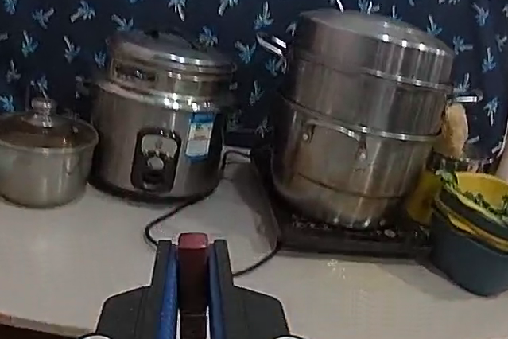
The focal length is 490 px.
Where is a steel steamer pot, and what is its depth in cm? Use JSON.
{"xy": [366, 119], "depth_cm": 68.5}
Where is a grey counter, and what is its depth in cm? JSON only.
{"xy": [63, 254], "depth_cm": 64.1}
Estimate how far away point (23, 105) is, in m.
1.097
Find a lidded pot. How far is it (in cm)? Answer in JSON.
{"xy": [40, 153], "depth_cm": 71.5}
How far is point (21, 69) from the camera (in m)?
1.072
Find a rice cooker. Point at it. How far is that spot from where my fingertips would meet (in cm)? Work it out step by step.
Where the fingertips would meet: at (191, 252), depth ≈ 13.1 cm
Rice cooker: at (164, 119), depth ≈ 76.8 cm
Ahead = object depth - fingertip depth = 76.8 - 13.1 = 63.7 cm
Right of the fingertips ≈ -4.4 cm
Down from the fingertips ≈ -4.3 cm
Total distance = √(ahead² + right² + down²) = √(63.7² + (-4.4)² + (-4.3)²) = 64.0 cm
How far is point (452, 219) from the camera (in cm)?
69.6
